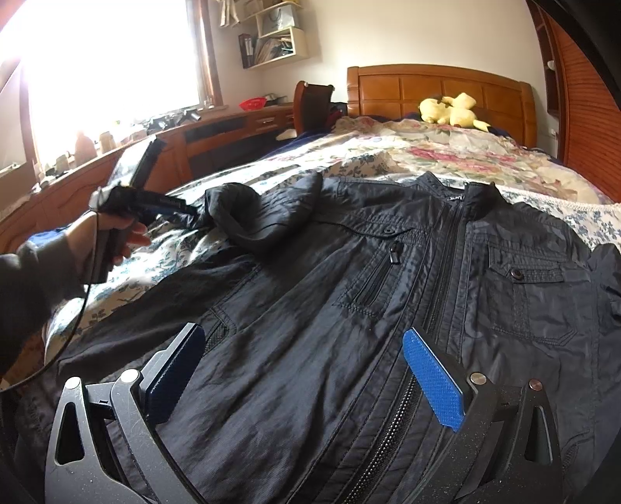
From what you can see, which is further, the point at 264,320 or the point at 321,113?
the point at 321,113

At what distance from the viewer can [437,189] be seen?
37.1cm

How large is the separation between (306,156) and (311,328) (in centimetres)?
75.6

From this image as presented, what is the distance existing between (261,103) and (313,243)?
1797mm

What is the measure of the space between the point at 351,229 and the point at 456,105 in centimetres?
149.6

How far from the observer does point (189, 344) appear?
9.1 cm

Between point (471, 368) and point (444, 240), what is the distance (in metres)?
0.181

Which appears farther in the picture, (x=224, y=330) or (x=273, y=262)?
(x=273, y=262)

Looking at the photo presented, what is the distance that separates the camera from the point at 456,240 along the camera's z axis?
0.255 metres

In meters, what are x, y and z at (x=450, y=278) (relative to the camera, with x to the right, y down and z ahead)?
(0.145, 0.022, 0.205)

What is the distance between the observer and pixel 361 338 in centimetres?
16.0

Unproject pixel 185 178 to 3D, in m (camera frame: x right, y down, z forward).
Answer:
(-0.615, -0.408, 1.081)

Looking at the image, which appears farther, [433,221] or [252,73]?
[252,73]

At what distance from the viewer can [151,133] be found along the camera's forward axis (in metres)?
0.945

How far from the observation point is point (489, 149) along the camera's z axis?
0.840 meters

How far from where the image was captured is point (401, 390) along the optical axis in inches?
4.53

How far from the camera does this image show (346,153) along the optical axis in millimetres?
789

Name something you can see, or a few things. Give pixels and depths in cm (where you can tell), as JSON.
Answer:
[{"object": "bright window", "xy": [109, 58]}, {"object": "folded-over sleeve", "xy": [248, 217]}, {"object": "yellow stuffed toy", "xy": [450, 111], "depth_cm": 106.6}, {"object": "wooden headboard", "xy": [439, 89], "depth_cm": 113.7}, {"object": "zipper", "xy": [446, 248], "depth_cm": 24.5}, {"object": "pink-flowered quilt", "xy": [446, 151]}]
